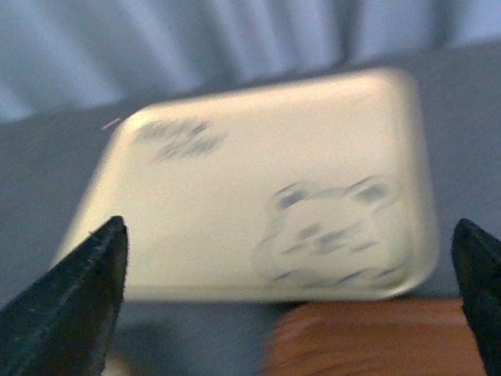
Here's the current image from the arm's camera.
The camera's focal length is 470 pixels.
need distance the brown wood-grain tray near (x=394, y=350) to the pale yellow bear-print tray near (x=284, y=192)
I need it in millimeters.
Approximately 150 millimeters.
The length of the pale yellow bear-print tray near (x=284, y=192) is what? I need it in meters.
Approximately 0.326 meters.
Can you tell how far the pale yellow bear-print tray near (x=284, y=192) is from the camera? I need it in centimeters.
Approximately 39.1 centimeters.
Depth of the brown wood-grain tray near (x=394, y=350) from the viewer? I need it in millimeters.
Approximately 279 millimeters.
